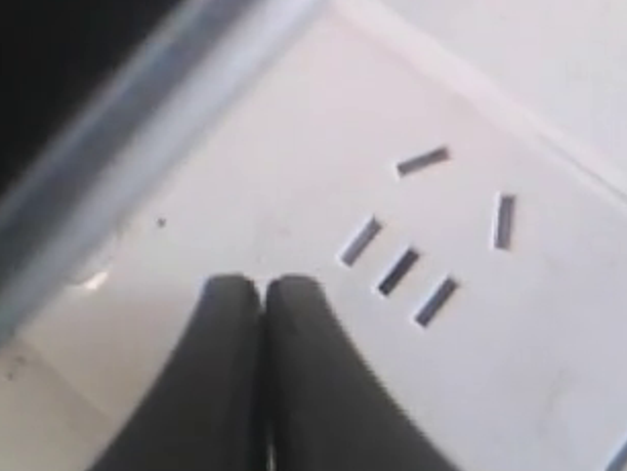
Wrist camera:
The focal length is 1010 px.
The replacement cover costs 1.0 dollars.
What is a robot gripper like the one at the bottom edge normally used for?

It is used for grasping, holding and moving objects.

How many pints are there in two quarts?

Four pints

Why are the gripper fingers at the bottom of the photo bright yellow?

They aren't yellow; the gripper fingers are dark grey or black.

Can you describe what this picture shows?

A dark two-fingered gripper points at a pale, flat surface with five short dark slots, beside a grey edge and a black area.

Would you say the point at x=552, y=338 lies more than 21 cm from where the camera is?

no

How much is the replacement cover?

1.0 dollars

